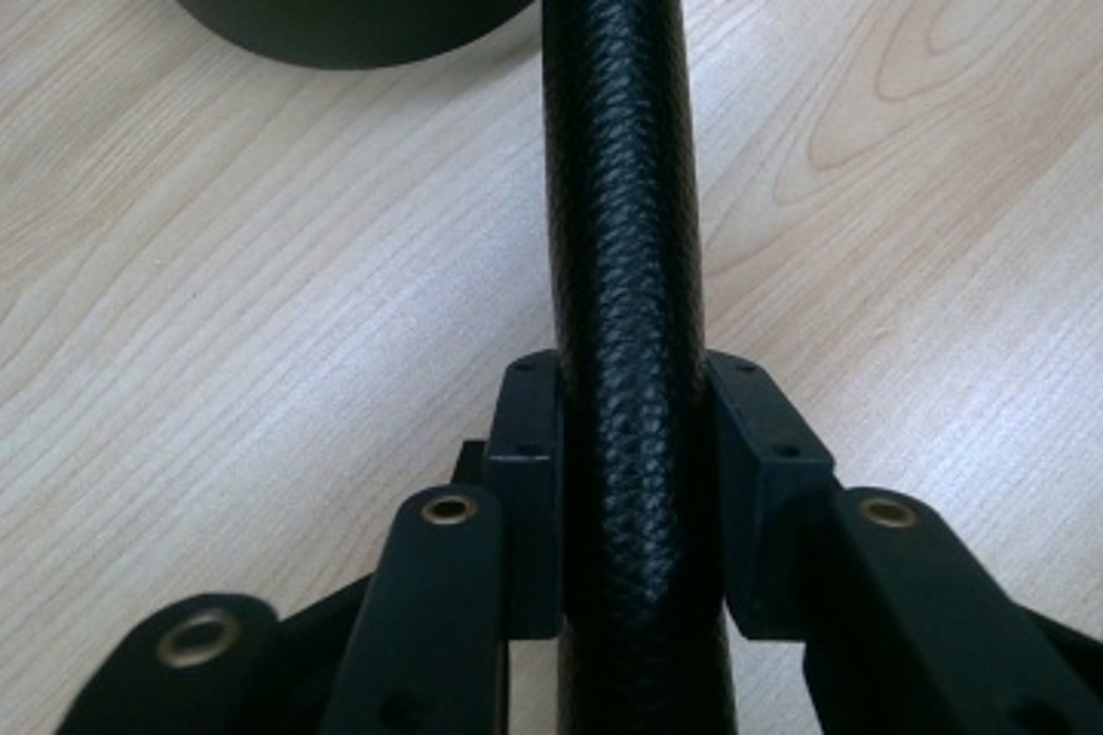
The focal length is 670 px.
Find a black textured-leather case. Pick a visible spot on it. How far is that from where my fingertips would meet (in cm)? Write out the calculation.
Where the fingertips would meet: pixel (620, 412), depth ~ 11.4 cm
Black textured-leather case: pixel (641, 656), depth ~ 8.3 cm
Forward = object depth - fingertip depth = 8.3 - 11.4 = -3.1 cm
Right of the fingertips ~ 0.0 cm
Down from the fingertips ~ 2.9 cm
Total distance = sqrt(forward**2 + right**2 + down**2) = sqrt((-3.1)**2 + 0.0**2 + 2.9**2) = 4.2 cm
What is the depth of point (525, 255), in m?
0.181
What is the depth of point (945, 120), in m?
0.186
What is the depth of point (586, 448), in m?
0.092
